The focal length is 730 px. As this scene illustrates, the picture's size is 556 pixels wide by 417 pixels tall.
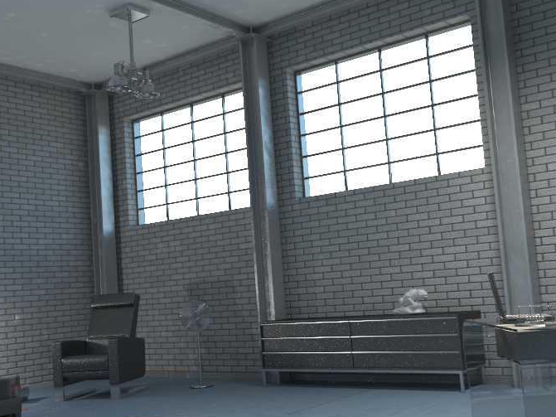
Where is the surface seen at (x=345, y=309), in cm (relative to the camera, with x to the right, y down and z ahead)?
(71, 107, 778)

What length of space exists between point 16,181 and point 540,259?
6.25 m

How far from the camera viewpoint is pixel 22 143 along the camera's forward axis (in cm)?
935

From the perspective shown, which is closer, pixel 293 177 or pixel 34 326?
pixel 293 177

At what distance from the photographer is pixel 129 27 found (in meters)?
7.66

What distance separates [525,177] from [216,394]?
143 inches

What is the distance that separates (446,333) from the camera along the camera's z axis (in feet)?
21.4

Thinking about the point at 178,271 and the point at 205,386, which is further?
the point at 178,271

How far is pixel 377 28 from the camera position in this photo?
770 centimetres

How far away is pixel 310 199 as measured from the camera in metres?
8.12

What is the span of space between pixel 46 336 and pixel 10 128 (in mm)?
2666

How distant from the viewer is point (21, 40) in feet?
27.2

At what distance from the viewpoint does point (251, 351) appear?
8.53 m

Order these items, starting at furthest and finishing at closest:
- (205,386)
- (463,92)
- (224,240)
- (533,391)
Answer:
1. (224,240)
2. (205,386)
3. (463,92)
4. (533,391)

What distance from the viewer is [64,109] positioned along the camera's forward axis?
993cm

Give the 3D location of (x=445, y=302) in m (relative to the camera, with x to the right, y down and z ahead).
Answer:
(1.61, 0.90, 7.09)

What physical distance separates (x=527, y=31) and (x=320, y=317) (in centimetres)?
353

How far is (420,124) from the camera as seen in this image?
7.57 metres

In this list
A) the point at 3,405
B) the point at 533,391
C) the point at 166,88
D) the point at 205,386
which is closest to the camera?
the point at 533,391

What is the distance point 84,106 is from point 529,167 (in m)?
6.19

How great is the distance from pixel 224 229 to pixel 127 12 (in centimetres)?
275

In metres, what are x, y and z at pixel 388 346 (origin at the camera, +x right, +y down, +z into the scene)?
(1.03, 1.29, 6.86)

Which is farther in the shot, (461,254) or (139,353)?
(139,353)
